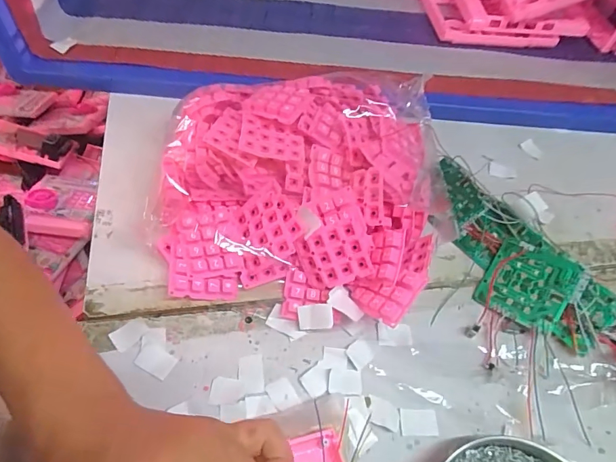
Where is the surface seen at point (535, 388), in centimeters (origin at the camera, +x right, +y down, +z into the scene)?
(18.8, 13.2, 36.4)

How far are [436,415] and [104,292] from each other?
0.961ft

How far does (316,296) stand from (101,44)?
1.402 ft

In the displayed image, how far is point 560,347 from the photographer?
37.9 centimetres

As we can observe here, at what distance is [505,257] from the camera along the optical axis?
0.411 m

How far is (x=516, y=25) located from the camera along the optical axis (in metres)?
0.592

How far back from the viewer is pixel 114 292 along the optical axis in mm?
351

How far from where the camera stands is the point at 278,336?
0.360 meters

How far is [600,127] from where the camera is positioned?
1.826ft

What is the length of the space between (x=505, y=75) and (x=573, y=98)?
0.088 metres

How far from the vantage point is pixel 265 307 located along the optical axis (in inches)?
14.64

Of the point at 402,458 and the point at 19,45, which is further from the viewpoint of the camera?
the point at 19,45

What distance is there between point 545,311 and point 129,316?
0.364m

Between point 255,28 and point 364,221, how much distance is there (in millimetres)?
361

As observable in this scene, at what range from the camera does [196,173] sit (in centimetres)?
37.7

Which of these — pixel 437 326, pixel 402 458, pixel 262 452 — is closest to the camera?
pixel 262 452

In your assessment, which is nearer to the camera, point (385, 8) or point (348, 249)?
point (348, 249)

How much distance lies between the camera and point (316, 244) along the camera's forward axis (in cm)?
35.9

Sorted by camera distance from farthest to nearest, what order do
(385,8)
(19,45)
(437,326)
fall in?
(385,8) → (19,45) → (437,326)

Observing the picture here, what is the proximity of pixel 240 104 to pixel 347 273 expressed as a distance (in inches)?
7.46

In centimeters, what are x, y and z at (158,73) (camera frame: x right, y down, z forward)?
(-18.1, -19.0, 49.3)

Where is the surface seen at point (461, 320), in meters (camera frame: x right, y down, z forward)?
(0.139, 0.082, 0.392)

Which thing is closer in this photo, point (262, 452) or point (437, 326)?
point (262, 452)
